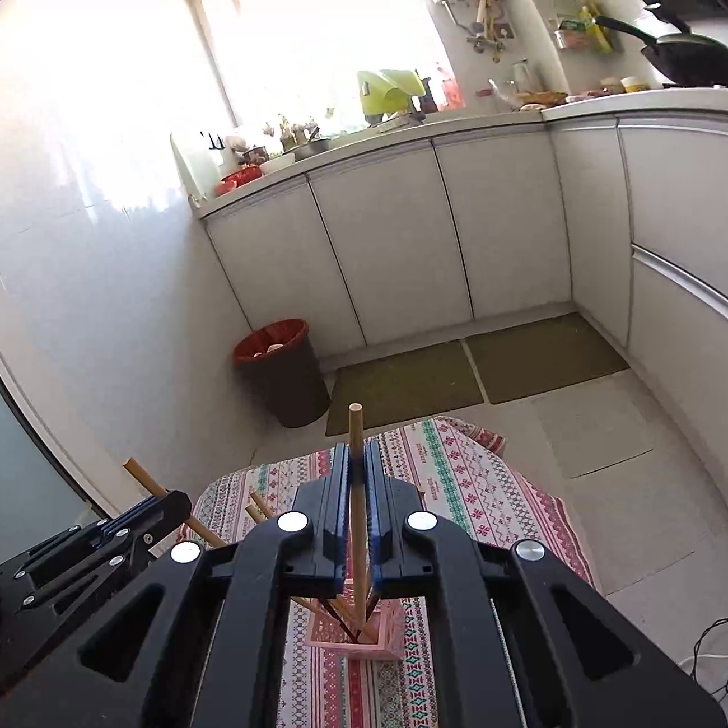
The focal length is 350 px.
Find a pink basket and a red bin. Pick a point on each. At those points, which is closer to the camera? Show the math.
Pink basket: at (324, 635), depth ≈ 26.5 cm
Red bin: at (287, 377), depth ≈ 103.3 cm
Comparison: 26.5 < 103.3
Answer: pink basket
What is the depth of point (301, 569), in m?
0.063
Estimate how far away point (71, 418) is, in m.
0.386
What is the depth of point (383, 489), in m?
0.091
